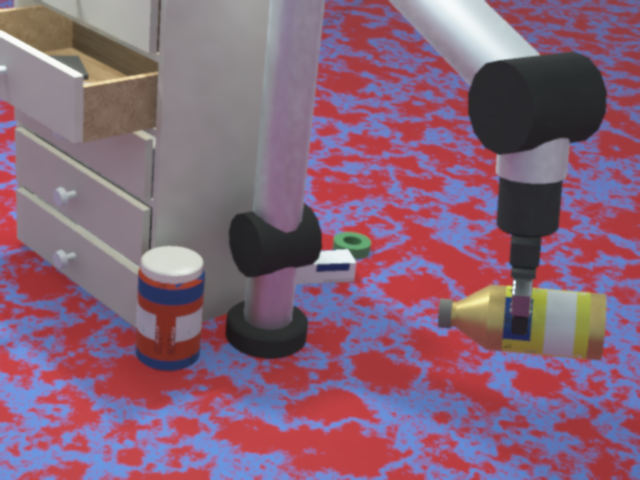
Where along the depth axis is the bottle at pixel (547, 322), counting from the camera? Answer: It's roughly 3.6 feet from the lens.
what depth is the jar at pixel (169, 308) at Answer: Maybe 4.7 feet.
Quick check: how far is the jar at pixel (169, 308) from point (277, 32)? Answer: It's about 1.2 feet.
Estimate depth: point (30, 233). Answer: I'd estimate 5.6 feet.
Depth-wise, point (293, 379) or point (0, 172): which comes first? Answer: Point (293, 379) is the nearer one.
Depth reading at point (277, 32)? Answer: About 4.5 feet from the camera.
